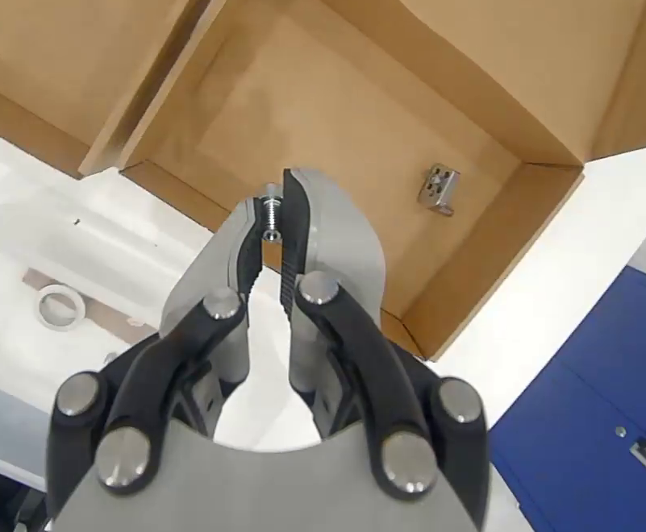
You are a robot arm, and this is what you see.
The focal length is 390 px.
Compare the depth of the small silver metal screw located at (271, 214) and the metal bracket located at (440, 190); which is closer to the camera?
The small silver metal screw is the nearer one.
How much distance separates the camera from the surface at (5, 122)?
Depth: 24.4 centimetres.
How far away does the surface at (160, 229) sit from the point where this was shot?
The surface at (160, 229) sits about 35.0 centimetres away.
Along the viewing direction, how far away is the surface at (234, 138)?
It's roughly 32.3 centimetres from the lens.
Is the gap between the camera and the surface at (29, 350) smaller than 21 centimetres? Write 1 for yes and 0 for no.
0
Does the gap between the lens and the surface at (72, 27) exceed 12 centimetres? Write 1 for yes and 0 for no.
1
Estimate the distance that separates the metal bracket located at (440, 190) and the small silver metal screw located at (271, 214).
Around 27.7 centimetres, point to point.
